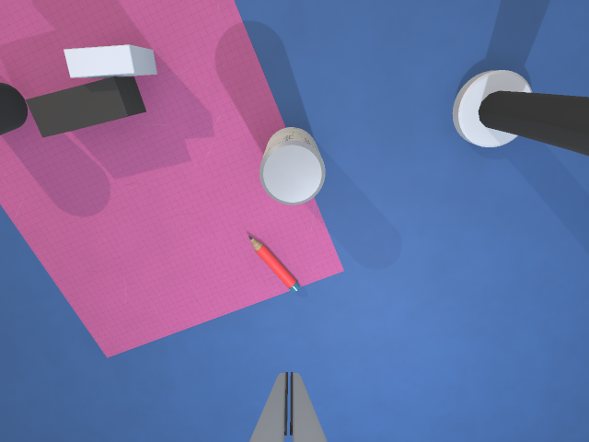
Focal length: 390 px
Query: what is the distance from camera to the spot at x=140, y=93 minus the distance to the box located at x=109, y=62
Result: 8.1 centimeters.
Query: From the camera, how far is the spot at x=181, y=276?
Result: 56.2 centimeters.
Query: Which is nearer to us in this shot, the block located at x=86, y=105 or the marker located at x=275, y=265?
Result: The block.
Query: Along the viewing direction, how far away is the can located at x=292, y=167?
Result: 38.7 centimeters.
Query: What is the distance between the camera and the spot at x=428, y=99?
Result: 48.5 centimeters.
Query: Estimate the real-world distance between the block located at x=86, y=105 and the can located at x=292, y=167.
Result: 23.6 centimeters.
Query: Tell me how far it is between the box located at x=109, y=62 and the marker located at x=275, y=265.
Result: 31.0 centimeters.
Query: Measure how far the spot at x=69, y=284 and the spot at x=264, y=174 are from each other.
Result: 36.8 centimeters.
